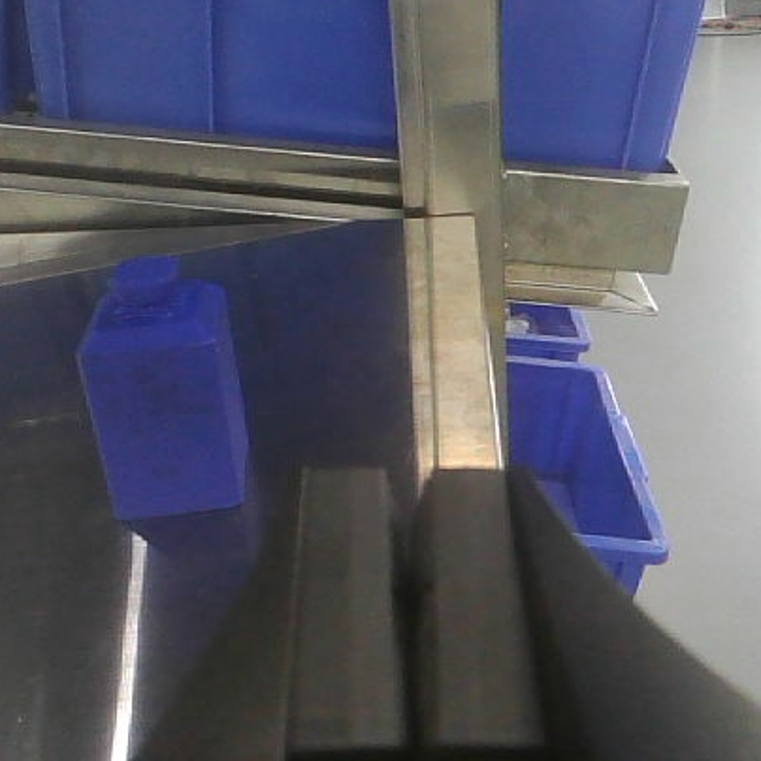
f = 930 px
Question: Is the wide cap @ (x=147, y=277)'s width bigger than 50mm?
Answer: Nope.

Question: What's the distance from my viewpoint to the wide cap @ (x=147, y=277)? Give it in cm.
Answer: ~32.7cm.

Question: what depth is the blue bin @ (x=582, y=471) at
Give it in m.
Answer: ~1.232m.

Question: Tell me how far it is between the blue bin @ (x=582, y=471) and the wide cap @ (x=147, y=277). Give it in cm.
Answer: ~99.3cm.

